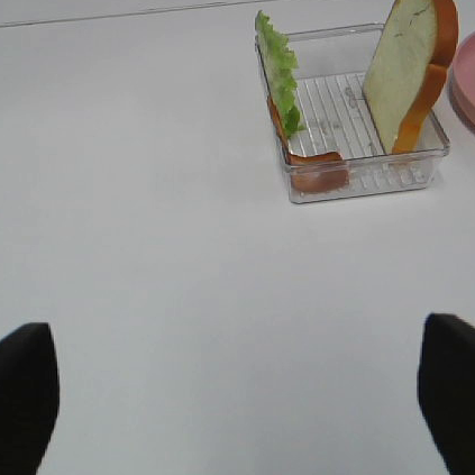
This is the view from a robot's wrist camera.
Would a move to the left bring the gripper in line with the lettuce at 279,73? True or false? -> False
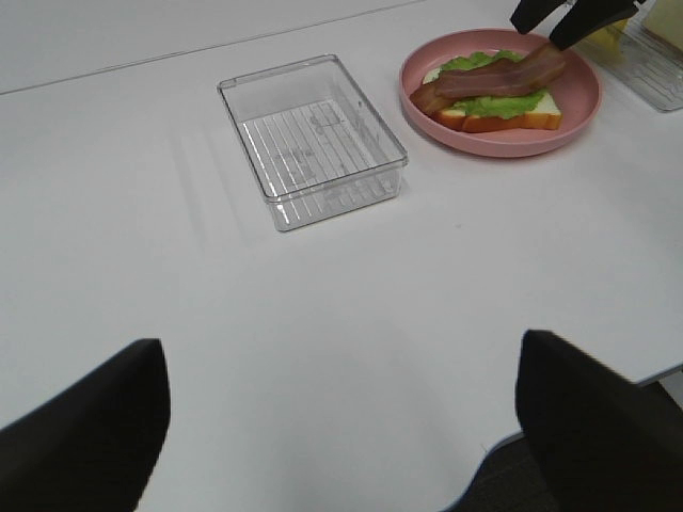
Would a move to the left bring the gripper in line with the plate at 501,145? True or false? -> False
